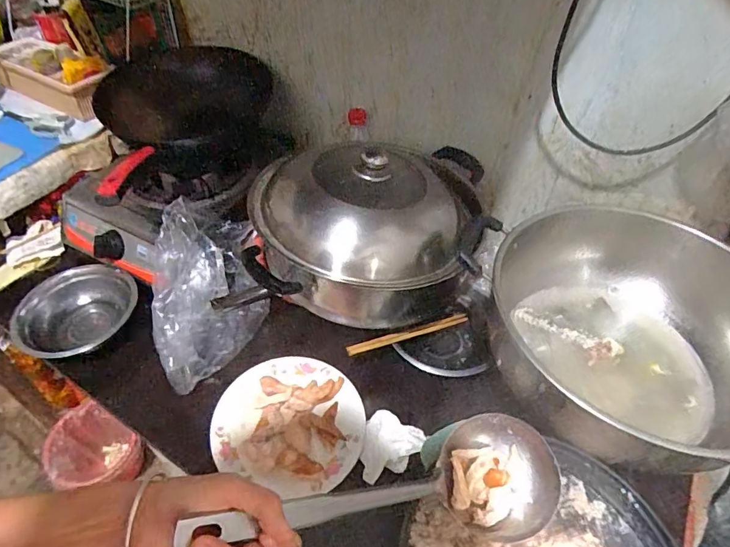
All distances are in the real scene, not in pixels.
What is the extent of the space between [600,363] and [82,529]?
578 mm

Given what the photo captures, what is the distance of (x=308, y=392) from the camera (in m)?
0.634

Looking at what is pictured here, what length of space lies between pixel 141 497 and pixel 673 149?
691 millimetres

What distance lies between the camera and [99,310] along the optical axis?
739 mm

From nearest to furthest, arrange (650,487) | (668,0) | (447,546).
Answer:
(447,546) < (668,0) < (650,487)

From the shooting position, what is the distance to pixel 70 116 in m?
0.848

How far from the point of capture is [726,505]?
2.191ft

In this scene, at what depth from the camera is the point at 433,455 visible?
1.551ft

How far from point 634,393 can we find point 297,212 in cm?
48.5

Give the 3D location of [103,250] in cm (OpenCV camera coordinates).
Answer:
(-43.2, -3.8, 74.0)

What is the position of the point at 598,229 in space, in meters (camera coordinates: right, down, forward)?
(0.300, -0.057, 0.616)

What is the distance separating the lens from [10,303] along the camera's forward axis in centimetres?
79.0

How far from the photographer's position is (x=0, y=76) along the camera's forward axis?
2.877 feet

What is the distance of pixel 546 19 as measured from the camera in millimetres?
625

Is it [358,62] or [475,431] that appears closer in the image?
[475,431]

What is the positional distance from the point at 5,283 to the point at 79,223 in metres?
0.183

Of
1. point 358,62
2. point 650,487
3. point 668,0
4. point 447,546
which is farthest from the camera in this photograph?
point 358,62

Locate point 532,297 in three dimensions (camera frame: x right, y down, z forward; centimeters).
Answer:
(23.9, 3.4, 68.1)

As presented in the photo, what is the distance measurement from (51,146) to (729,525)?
47.83 inches

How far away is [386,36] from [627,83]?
38.5cm

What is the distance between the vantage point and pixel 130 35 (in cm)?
87.0

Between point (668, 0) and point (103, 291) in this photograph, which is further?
point (103, 291)

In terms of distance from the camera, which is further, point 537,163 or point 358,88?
point 358,88
